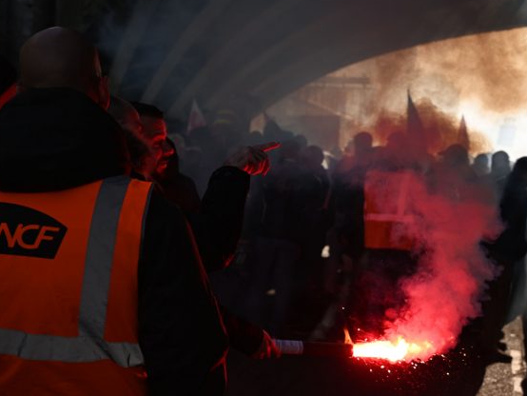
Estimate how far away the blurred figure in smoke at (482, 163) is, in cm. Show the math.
Edges: (481, 153), (481, 176)
True span ≈ 31.3 cm
Span in pixels = 176 - 153 = 23 px
Focal length ≈ 640 px
Distance = focal length × true span / span in pixels = 640 × 31.3 / 23 = 871.0 cm
